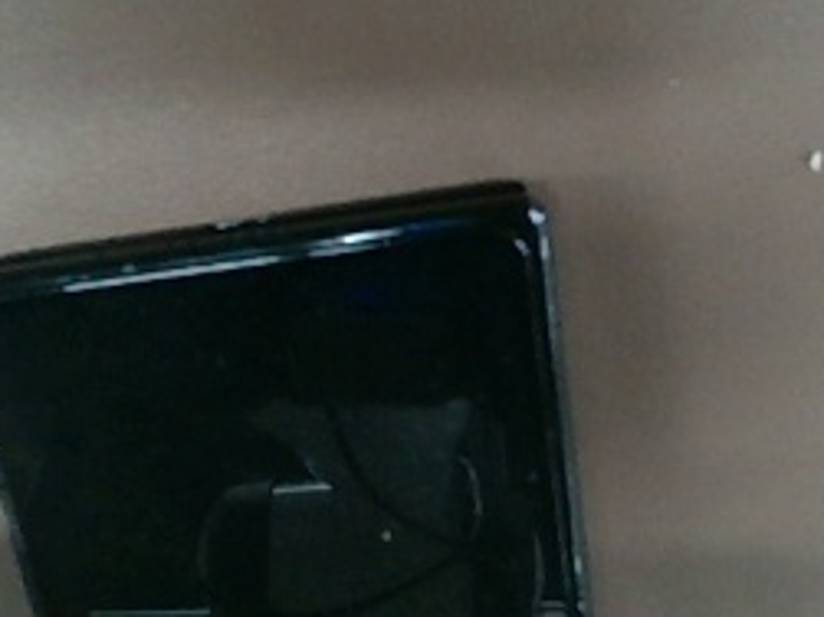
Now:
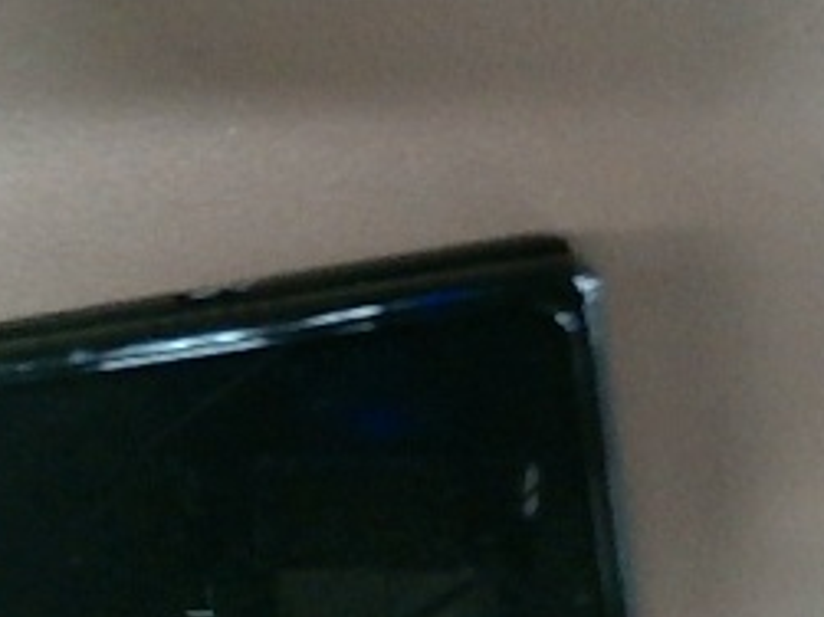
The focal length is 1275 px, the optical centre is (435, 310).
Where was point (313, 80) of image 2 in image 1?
[247, 64]
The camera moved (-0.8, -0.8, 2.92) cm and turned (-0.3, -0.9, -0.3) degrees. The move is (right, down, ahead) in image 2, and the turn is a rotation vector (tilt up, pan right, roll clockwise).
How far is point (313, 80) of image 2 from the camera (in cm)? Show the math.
Match in image 1: (247, 64)
Lens distortion: small
Without the rotation = (247, 64) rotated by (0.3, 0.9, 0.3) degrees = (269, 57)
Shift in x = 269 - 313 = -44 px
Pixels from centre = 269 - 435 = -166 px
Depth = (focal length × move right - pixels from centre × move ahead) / shift = (1275 × (-0.8) - (-166) × 2.92) / (-44) = (-1020 - (-484.72)) / (-44) = -535.28 / (-44) = 12.2 cm
